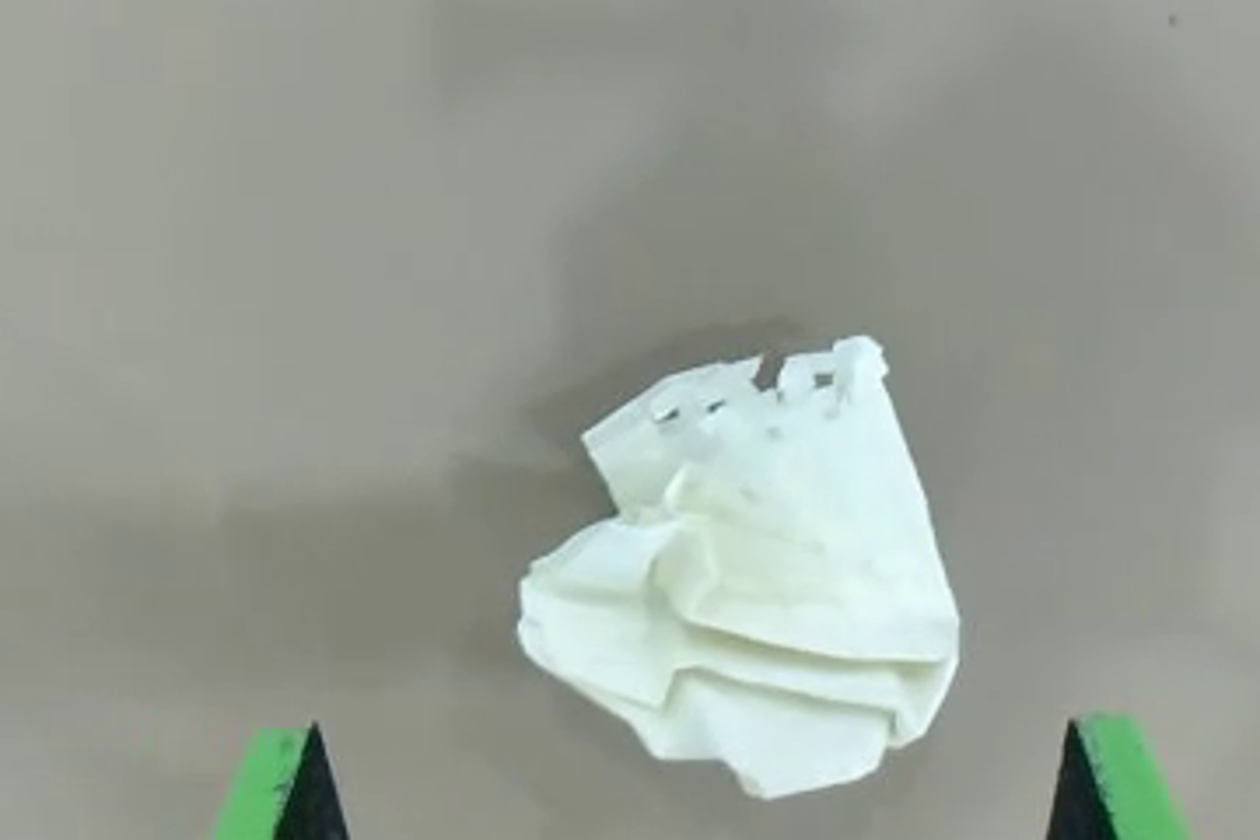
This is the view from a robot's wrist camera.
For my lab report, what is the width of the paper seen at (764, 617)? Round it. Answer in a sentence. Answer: The breadth of the paper seen at (764, 617) is about 0.06 metres.
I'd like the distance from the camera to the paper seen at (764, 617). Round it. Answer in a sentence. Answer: As far as I can tell, the paper seen at (764, 617) is 0.17 metres from the camera.
